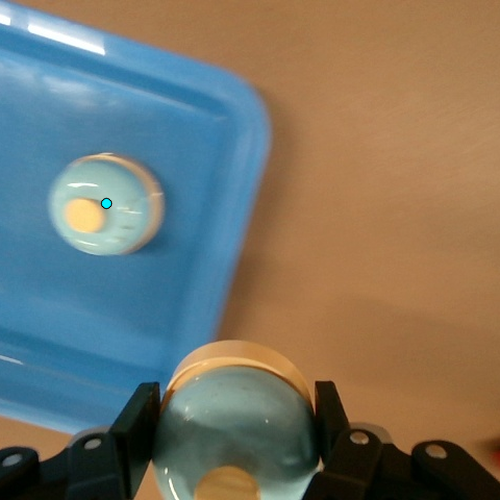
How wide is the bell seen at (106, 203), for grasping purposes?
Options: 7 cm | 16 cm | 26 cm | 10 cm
7 cm
